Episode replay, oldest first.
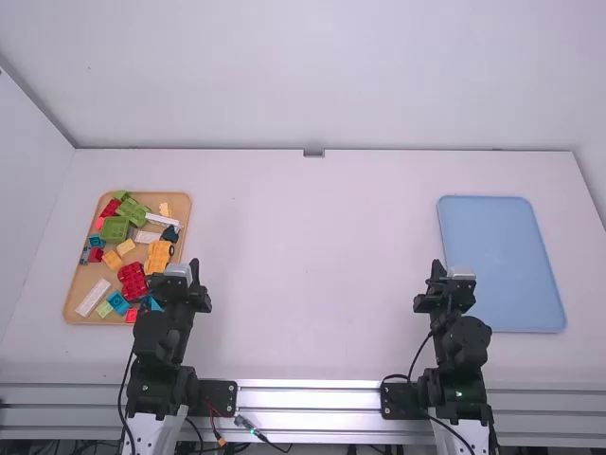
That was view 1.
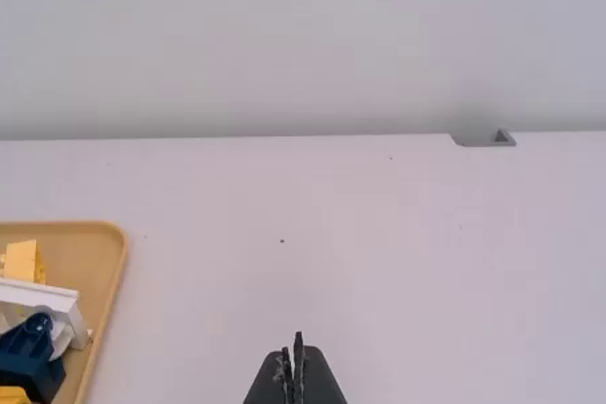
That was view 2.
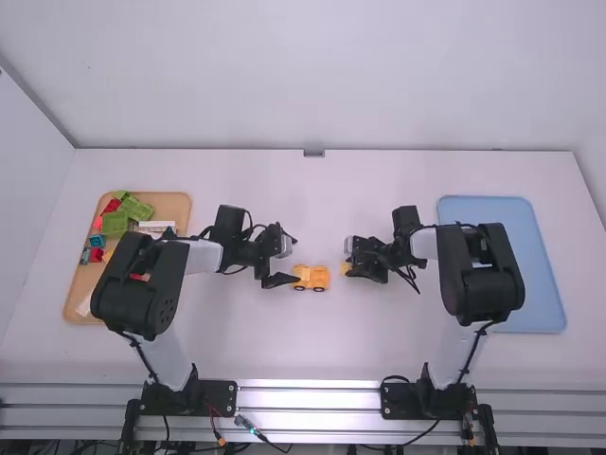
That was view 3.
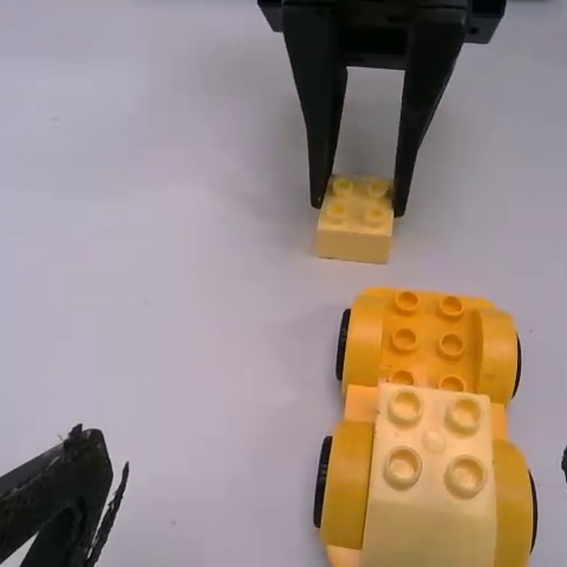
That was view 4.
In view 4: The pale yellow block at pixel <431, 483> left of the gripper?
no
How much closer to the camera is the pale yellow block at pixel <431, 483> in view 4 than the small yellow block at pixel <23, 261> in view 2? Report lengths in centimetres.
23.3 cm
